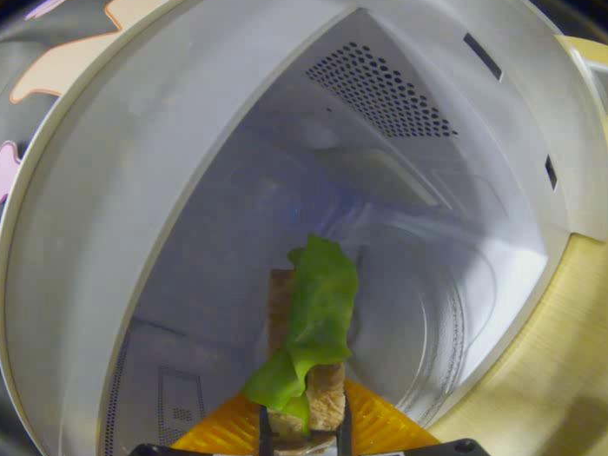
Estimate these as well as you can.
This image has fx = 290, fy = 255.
(1) How far is it from the surface at <472, 249> over to the surface at <74, 268>? A rough figure will do.
Solution: The distance is about 20 cm.
(2) please estimate depth for the surface at <369, 299>
A rough figure will do.
Solution: The depth is 21 cm.
(3) Tell me the distance between the camera and the surface at <290, 423>. A rough figure will do.
Solution: I'd say 8 cm.
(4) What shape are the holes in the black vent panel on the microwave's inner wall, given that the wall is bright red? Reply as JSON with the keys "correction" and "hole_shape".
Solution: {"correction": "The inner wall is not bright red; it is whitish grey.", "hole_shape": "round"}
(5) Say which is more distant from the camera: the spot at <307, 336> or the surface at <74, 268>.
Solution: The spot at <307, 336>, it's more distant.
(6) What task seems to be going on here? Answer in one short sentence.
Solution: The gripper seems to be putting an item into a microwave or taking it out.
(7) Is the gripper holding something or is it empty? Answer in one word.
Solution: Holding
